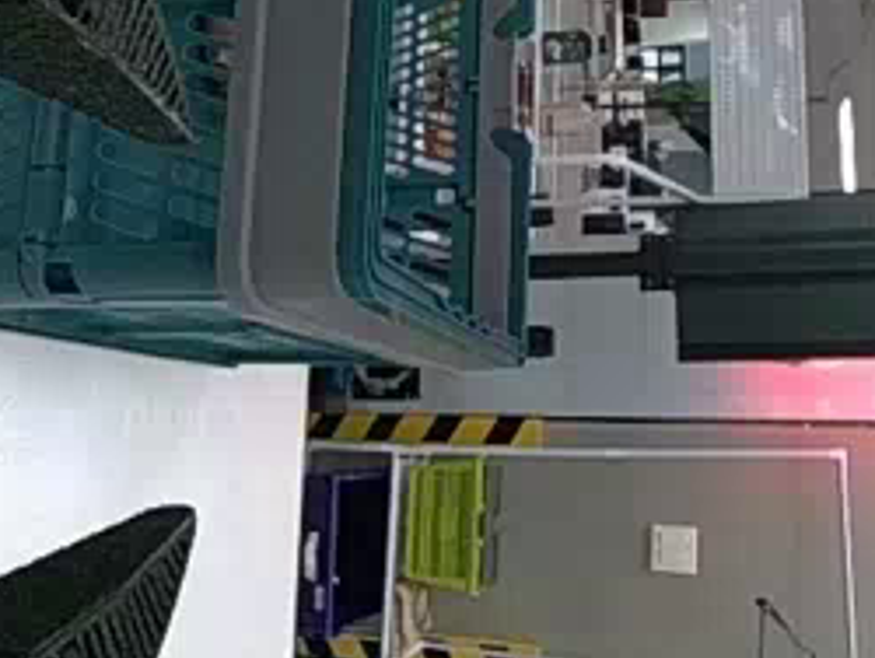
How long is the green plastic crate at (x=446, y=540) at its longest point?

Roughly 0.323 m at its longest.

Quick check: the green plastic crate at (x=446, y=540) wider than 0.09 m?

yes

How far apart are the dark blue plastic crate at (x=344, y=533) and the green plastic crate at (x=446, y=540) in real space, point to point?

My estimate is 0.285 m.

